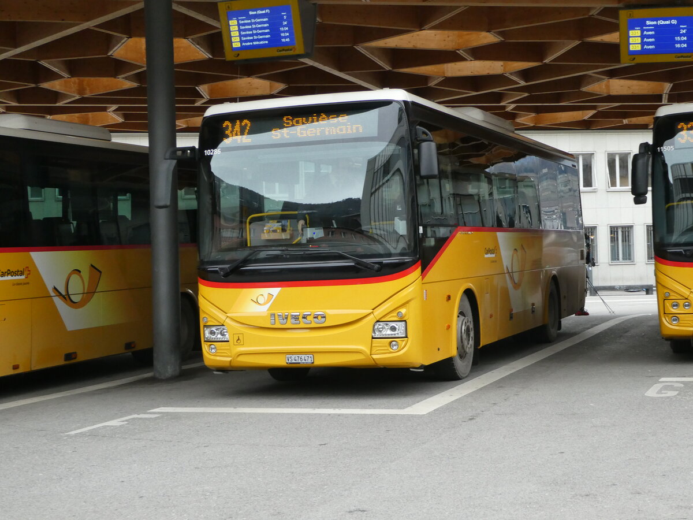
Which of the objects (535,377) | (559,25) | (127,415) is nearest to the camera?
(127,415)

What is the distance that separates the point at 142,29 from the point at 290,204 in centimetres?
736

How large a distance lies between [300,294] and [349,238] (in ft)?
2.62

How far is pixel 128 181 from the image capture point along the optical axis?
13.9 m

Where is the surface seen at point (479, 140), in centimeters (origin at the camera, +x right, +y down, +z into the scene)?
(177, -160, 1262)

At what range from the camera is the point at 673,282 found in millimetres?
12000

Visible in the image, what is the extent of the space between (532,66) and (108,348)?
1025cm

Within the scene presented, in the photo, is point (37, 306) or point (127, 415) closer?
point (127, 415)

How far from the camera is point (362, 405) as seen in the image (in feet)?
32.0

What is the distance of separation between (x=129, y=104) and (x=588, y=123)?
1387 centimetres

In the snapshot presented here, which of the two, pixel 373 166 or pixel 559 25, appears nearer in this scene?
pixel 373 166

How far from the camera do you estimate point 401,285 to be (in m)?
9.71

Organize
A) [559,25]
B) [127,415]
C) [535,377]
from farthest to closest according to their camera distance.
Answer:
[559,25] > [535,377] > [127,415]

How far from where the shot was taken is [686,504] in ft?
17.8

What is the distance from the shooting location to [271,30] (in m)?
13.3

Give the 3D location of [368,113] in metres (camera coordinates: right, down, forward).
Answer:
(0.23, -1.55, 9.95)

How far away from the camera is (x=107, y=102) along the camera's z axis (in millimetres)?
22734

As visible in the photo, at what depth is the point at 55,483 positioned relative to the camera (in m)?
6.65

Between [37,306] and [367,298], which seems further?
[37,306]

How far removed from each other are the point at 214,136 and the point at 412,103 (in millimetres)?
2193

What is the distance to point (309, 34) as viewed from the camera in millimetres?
13617

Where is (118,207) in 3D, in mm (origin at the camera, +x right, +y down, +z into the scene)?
(-3300, -765, 13648)

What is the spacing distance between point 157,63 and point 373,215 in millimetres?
4909
